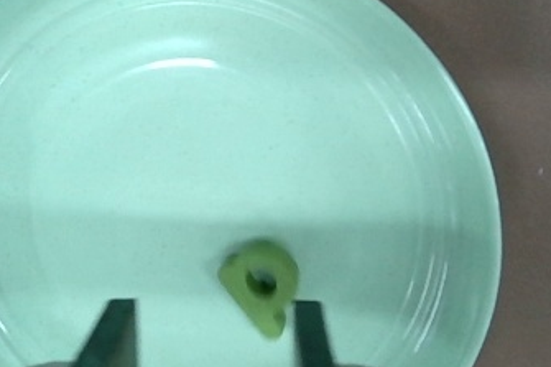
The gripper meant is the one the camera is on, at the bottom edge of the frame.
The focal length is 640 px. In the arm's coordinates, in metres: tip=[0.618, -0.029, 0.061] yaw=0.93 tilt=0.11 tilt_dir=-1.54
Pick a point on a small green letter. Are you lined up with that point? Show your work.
Small green letter: pixel (262, 288)
Spot straight below the gripper: (235, 277)
Error right in the picture ≈ 0.009 m
Error up in the picture ≈ -0.006 m
Picture right, in the arm's axes = (cos(yaw), sin(yaw)) = (cos(0.93), sin(0.93)) = (0.598, 0.802)
Picture up, in the arm's axes = (-sin(yaw), cos(yaw)) = (-0.802, 0.598)
Move = error right × picture right + error up × picture up = 0.009 × (0.598, 0.802) + (-0.006) × (-0.802, 0.598) = (0.010, 0.004) m
Target = tip + move = (0.618, -0.029) + (0.010, 0.004) = (0.628, -0.025) m
Length of the move = √(0.010² + 0.004²) = 0.011 m
Lined up (within 0.02 m)? 0.011 < 0.02, so yes
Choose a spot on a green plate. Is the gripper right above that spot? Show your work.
Green plate: pixel (50, 129)
Spot straight below the gripper: (235, 277)
Error right in the picture ≈ -0.065 m
Error up in the picture ≈ 0.049 m
Picture right, in the arm's axes = (cos(yaw), sin(yaw)) = (cos(0.93), sin(0.93)) = (0.598, 0.802)
Picture up, in the arm's axes = (-sin(yaw), cos(yaw)) = (-0.802, 0.598)
Move = error right × picture right + error up × picture up = -0.065 × (0.598, 0.802) + 0.049 × (-0.802, 0.598) = (-0.078, -0.023) m
Target = tip + move = (0.618, -0.029) + (-0.078, -0.023) = (0.540, -0.052) m
Length of the move = √((-0.078)² + (-0.023)²) = 0.081 m
Lined up (within 0.02 m)? 0.081 ≥ 0.02, so no
